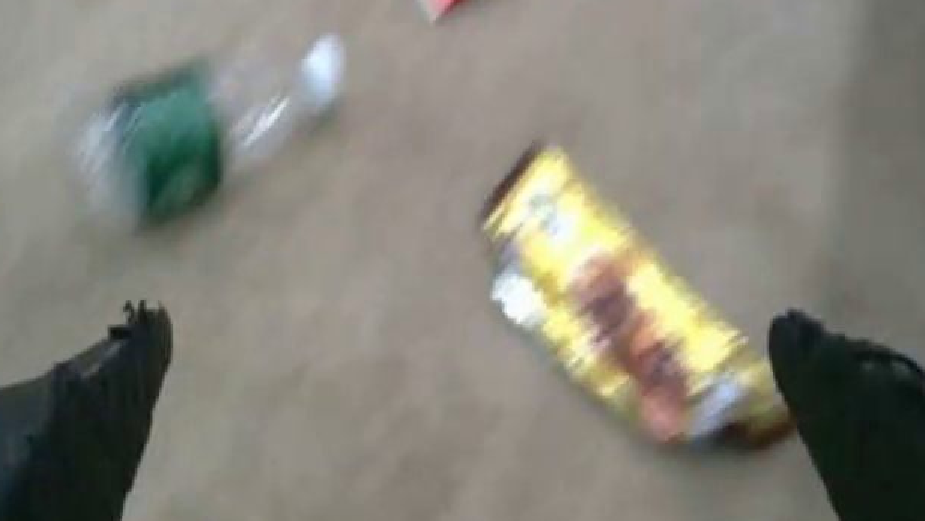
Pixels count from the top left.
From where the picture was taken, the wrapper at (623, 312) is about 43 centimeters away.
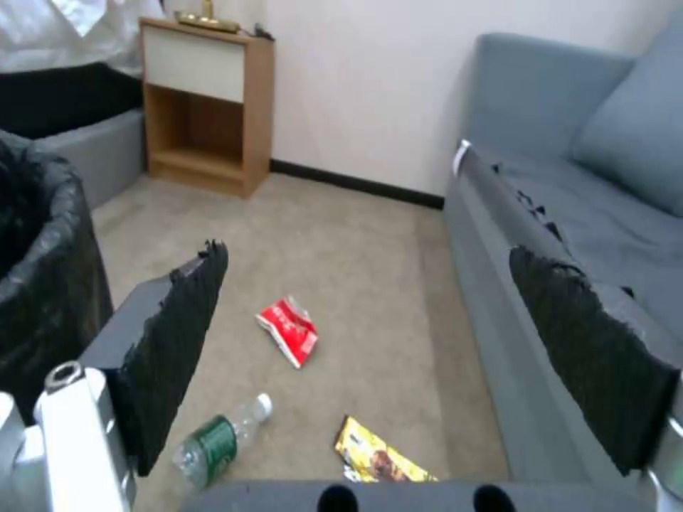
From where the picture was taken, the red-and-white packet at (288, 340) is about 77 centimeters away.
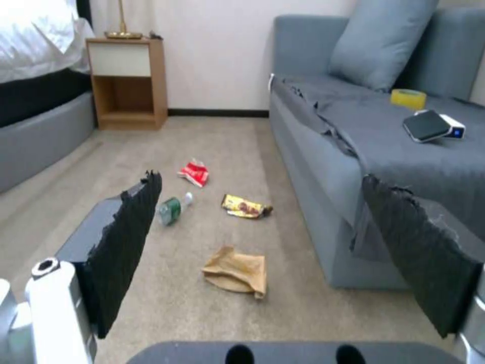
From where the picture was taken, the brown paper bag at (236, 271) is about 68 centimeters away.
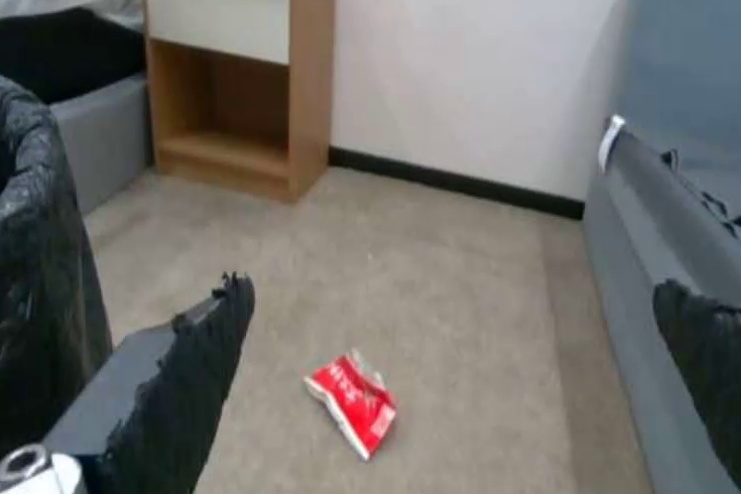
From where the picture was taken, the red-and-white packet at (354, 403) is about 75 centimeters away.
